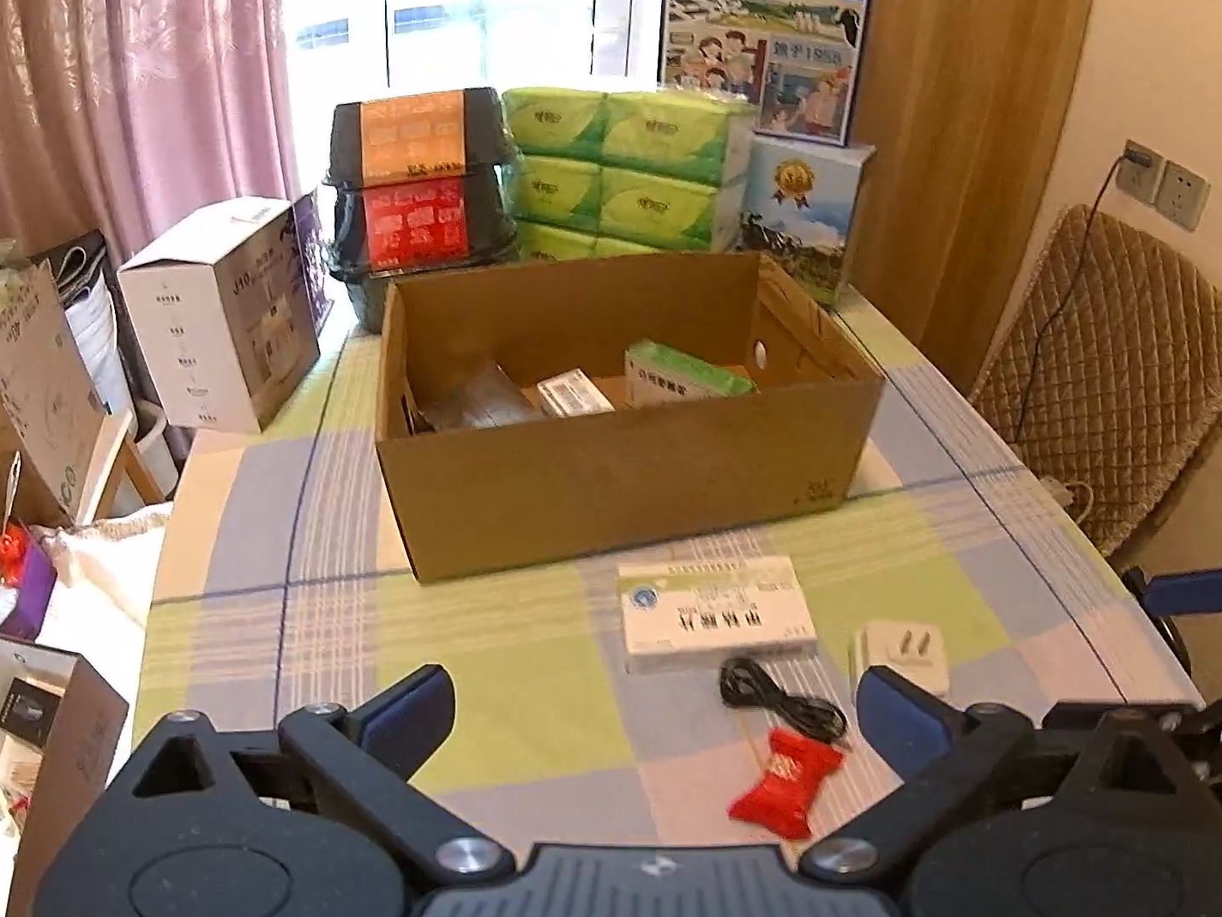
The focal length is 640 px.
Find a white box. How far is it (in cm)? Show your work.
Position in the image: (686, 615)
Opposite edges: (622, 618), (806, 606)
Size in the image = √((806 − 622)² + (618 − 606)²) = 184 px
Physical size ≈ 12.1 cm
Depth = focal length × physical size ÷ size in the image = 640 × 12.1 ÷ 184 = 42.1 cm
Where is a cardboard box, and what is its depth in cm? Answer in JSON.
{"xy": [490, 499], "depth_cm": 38.7}
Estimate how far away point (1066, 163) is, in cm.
82.2
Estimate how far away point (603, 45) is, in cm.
138.4
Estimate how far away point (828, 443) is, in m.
0.446
